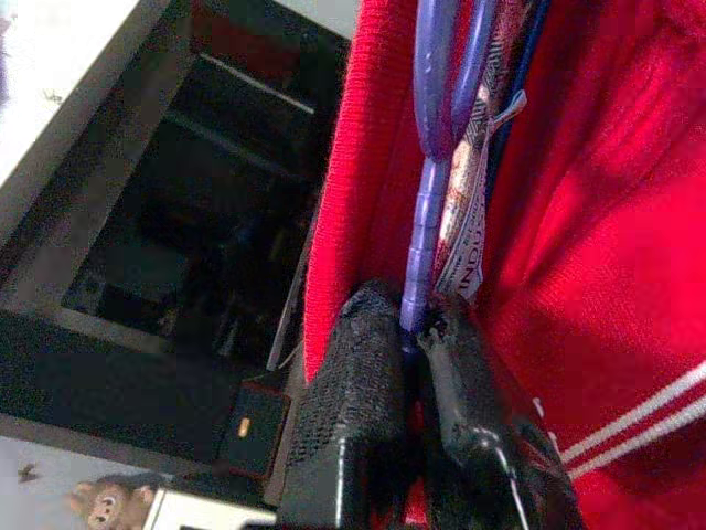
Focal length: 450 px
> From this vantage point, how far off is the point at (349, 145) (cm)?
8.5
> So how far is the point at (349, 145) from the point at (551, 190) (cm)?
6.5
> quick q: the point at (373, 147) farther from cam than the point at (551, 190)?
No
> Depth reading at the point at (461, 243) (cm)?
10.1
> Where along the depth axis is the point at (325, 400), counting from the camera (cm)?
6.3
